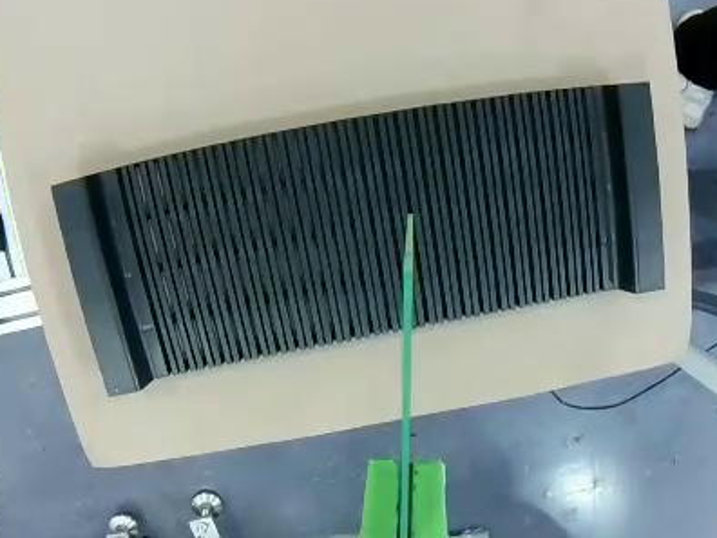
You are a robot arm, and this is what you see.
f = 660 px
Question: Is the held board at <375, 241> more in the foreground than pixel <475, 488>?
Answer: yep

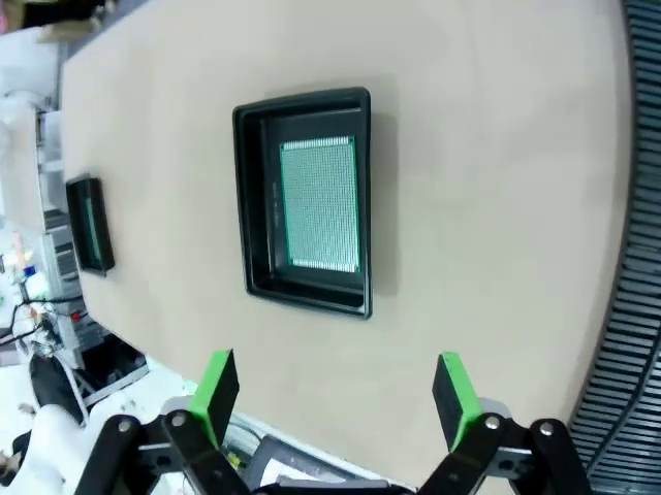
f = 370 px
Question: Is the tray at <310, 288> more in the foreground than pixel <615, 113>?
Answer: nope

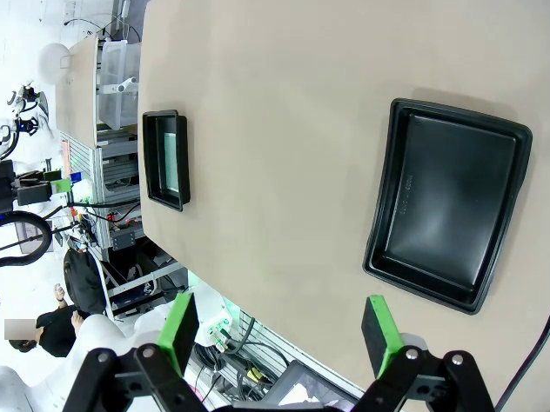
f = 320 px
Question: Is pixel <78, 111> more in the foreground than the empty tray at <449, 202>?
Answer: nope

